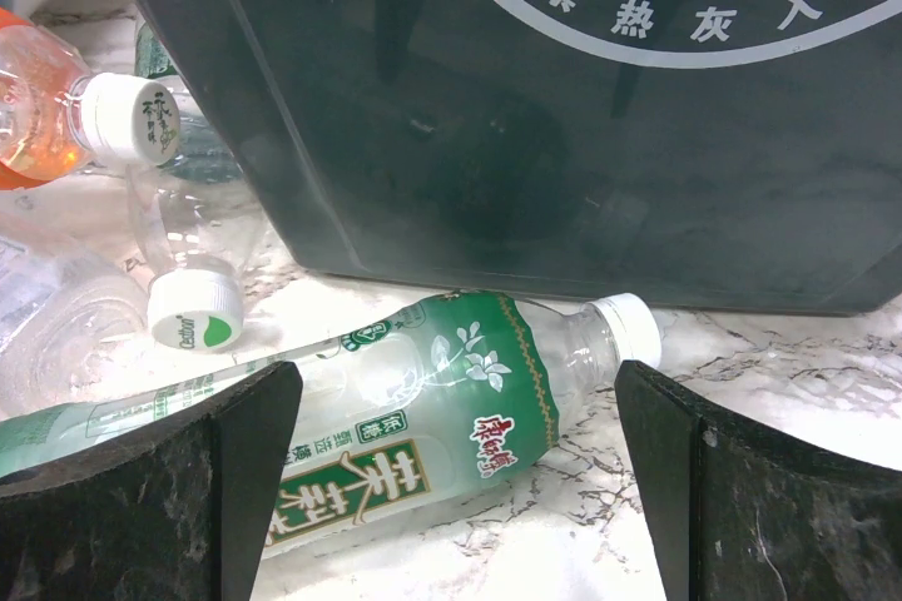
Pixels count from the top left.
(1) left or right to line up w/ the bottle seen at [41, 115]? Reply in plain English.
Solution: Relative to the end effector, the bottle seen at [41, 115] falls on the left.
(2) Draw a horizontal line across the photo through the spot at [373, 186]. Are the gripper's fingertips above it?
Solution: No.
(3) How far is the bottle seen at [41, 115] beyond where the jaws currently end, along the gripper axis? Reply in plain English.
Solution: The remaining forward travel before the fingers are even with the bottle seen at [41, 115] is 3.7 inches.
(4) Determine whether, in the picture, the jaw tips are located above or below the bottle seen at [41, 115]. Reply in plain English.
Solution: The jaw tips appear below the bottle seen at [41, 115] in the picture.
